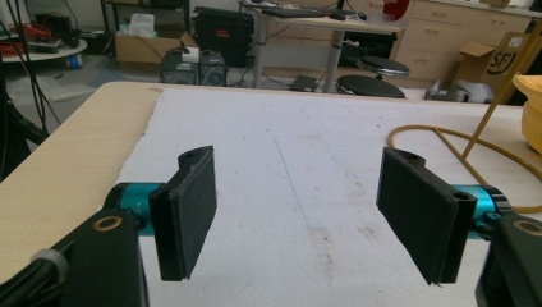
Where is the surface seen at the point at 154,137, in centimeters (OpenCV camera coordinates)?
(-11.7, -1.6, 27.7)

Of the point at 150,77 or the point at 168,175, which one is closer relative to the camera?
the point at 168,175

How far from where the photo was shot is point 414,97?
8.707 ft

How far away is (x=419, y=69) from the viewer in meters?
2.945

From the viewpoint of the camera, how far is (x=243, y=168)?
0.824 feet

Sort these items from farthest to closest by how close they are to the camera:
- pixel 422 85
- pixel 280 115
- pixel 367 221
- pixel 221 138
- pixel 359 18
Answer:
pixel 422 85 → pixel 359 18 → pixel 280 115 → pixel 221 138 → pixel 367 221

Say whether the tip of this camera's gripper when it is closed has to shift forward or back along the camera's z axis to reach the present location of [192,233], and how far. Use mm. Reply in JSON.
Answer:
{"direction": "back", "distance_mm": 36}

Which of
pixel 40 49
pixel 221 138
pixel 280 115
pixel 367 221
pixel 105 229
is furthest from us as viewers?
pixel 40 49

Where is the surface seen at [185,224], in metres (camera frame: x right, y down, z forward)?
(-0.023, 0.019, 0.074)

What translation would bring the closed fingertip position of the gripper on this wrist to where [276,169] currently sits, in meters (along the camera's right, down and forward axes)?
(-0.005, 0.007, 0.141)

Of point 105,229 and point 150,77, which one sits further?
point 150,77

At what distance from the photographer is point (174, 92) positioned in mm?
382

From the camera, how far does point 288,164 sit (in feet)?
0.864

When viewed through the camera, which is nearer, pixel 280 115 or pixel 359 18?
pixel 280 115

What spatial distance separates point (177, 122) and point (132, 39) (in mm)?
2341

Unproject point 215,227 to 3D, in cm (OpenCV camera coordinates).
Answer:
(-3.8, 5.0, 18.9)

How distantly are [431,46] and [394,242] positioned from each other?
3.262 metres

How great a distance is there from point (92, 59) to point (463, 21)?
140.31 inches

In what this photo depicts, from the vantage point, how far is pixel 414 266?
0.588ft

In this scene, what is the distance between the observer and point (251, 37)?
2.584 m

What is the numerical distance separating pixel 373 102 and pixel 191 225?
422mm

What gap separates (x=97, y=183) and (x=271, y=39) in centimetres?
256.0

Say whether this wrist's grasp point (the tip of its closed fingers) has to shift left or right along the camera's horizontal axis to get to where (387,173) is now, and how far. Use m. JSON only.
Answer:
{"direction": "right", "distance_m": 0.033}

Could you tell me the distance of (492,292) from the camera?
6.8 centimetres

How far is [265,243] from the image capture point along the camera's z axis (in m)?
0.182

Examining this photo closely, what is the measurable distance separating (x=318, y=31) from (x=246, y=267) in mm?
2700

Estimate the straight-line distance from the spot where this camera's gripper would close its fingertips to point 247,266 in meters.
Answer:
0.083
